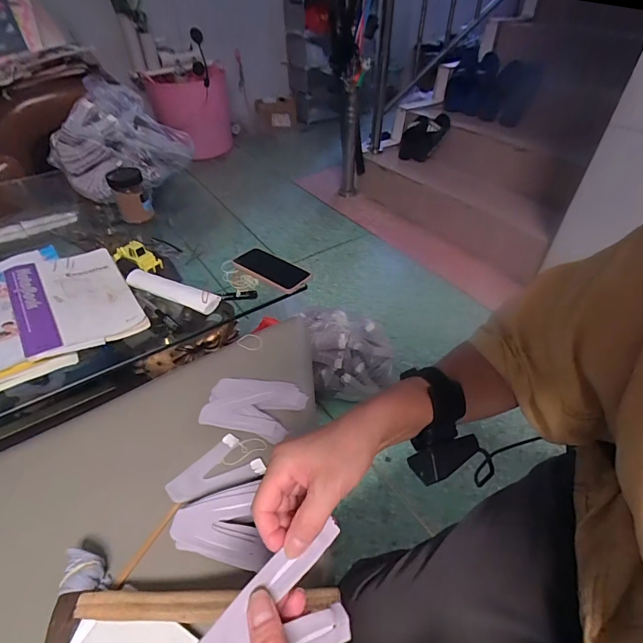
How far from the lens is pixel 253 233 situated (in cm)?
172.8

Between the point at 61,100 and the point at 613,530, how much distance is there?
1843 mm

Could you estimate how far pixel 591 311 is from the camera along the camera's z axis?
0.960ft

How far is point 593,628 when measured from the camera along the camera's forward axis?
30.7cm

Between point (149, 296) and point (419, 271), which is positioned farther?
point (419, 271)

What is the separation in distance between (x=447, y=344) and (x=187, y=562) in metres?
0.999

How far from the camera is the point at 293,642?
24.8 centimetres

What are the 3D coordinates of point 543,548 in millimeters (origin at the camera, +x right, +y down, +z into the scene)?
(227, 232, 390)

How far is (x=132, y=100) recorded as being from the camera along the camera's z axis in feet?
3.327

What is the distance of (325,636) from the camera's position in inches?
10.28

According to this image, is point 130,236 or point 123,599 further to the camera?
point 130,236

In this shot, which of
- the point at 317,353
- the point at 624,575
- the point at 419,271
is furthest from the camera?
the point at 419,271

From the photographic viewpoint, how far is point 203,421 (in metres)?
0.538

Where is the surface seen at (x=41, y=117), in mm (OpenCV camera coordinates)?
(-1014, -737, 1382)

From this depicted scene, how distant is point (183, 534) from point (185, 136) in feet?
3.369

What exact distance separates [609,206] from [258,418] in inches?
51.82

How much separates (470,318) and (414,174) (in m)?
1.008

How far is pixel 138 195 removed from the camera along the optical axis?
88.9 centimetres

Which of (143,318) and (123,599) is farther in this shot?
(143,318)

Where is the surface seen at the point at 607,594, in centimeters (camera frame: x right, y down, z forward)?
(23.3, 22.3, 31.1)

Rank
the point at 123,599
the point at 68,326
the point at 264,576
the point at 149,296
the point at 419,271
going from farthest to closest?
the point at 419,271 → the point at 149,296 → the point at 68,326 → the point at 123,599 → the point at 264,576

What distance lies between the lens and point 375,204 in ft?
6.772

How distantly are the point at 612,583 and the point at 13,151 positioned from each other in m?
2.016
